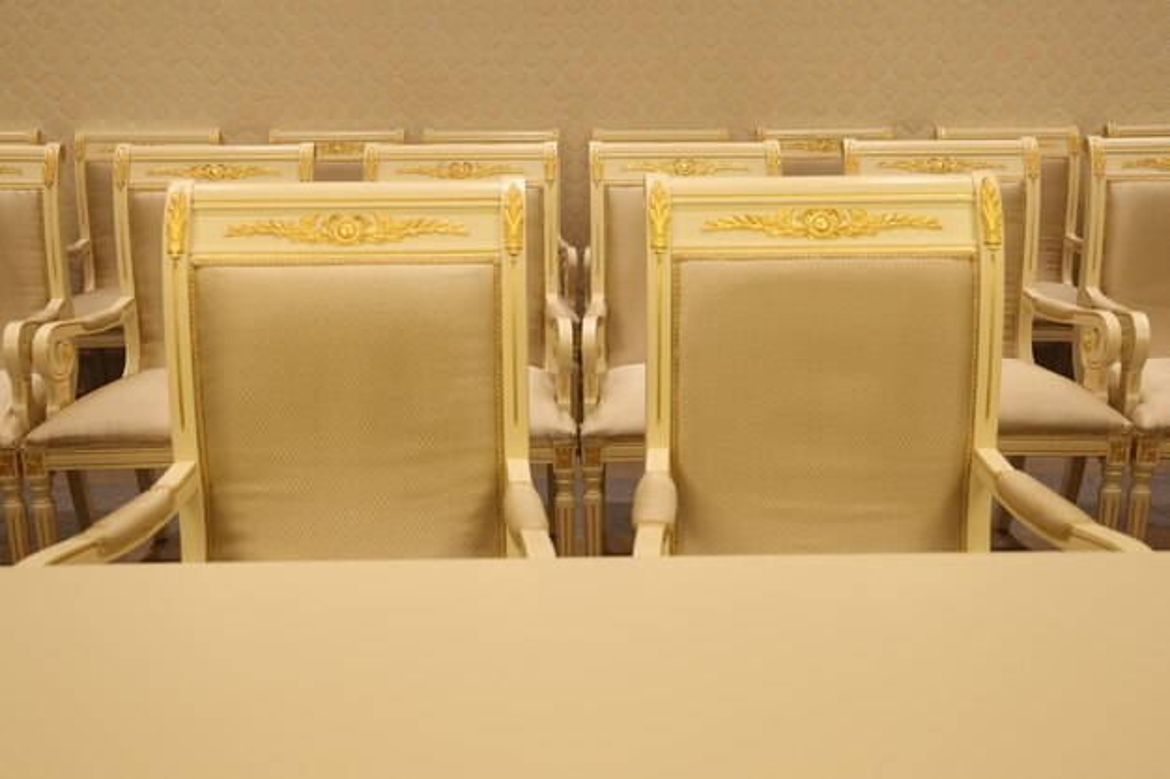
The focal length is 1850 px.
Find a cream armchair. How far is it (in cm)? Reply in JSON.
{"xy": [341, 378], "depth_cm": 276.3}
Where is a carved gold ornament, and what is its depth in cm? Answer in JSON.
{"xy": [348, 228], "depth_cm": 279.2}
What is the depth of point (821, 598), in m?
1.998
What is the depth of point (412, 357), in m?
2.766
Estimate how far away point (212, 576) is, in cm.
205.6
